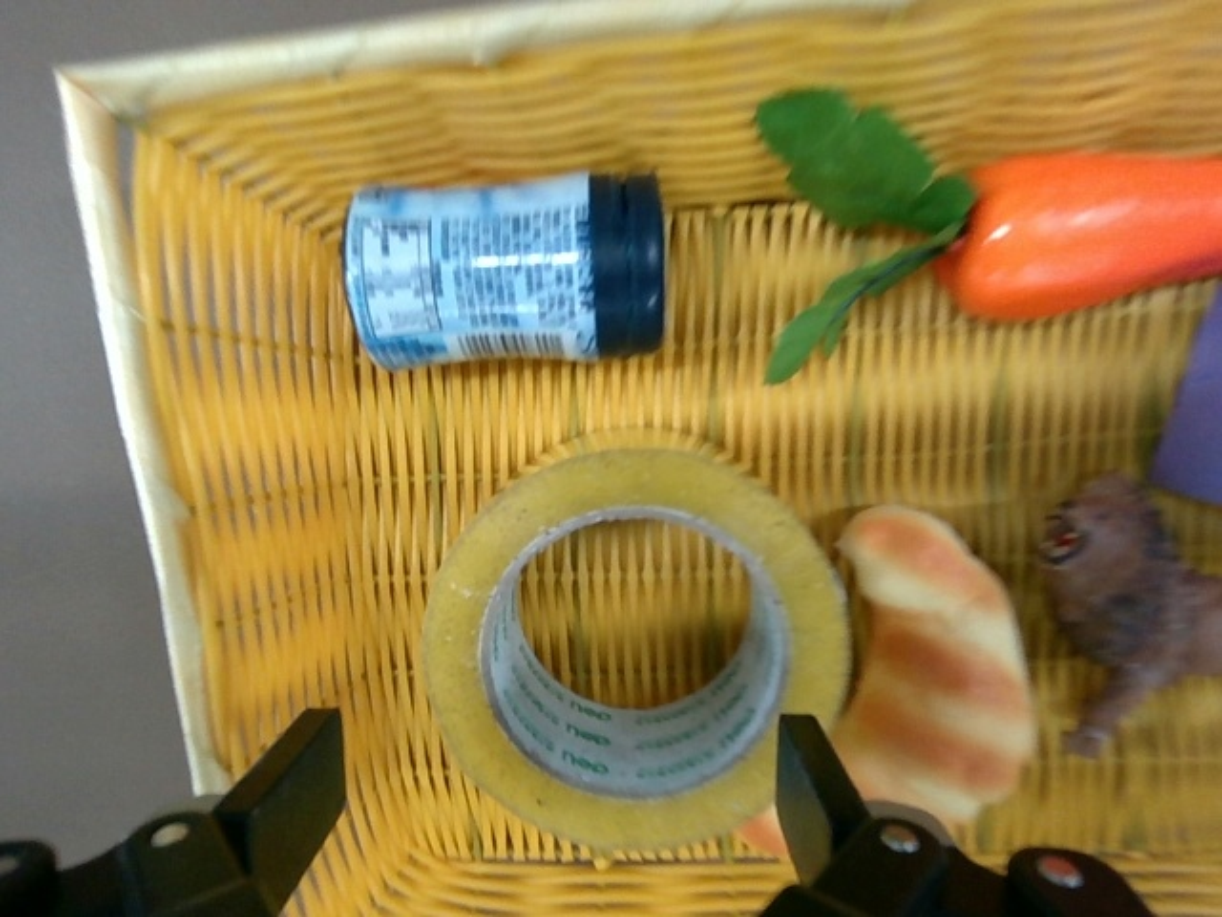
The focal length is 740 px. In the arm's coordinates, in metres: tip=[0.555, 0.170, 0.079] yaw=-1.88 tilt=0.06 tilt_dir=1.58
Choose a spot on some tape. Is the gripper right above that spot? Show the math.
Tape: pixel (636, 646)
Going straight down, the gripper lands at: (594, 608)
Error right in the image ≈ 0.014 m
Error up in the image ≈ -0.014 m
Image right, in the arm's axes = (cos(yaw), sin(yaw)) = (cos(-1.88), sin(-1.88)) = (-0.304, -0.953)
Image up, in the arm's axes = (-sin(yaw), cos(yaw)) = (0.953, -0.304)
Move = error right · image right + error up · image up = 0.014 · (-0.304, -0.953) + (-0.014) · (0.953, -0.304) = (-0.018, -0.009) m
Goal = tip + move = (0.555, 0.170) + (-0.018, -0.009) = (0.537, 0.161) m
Length of the move = √((-0.018)² + (-0.009)²) = 0.02012 m
Lined up (within 0.02 m)? 0.02012 ≥ 0.02, so no
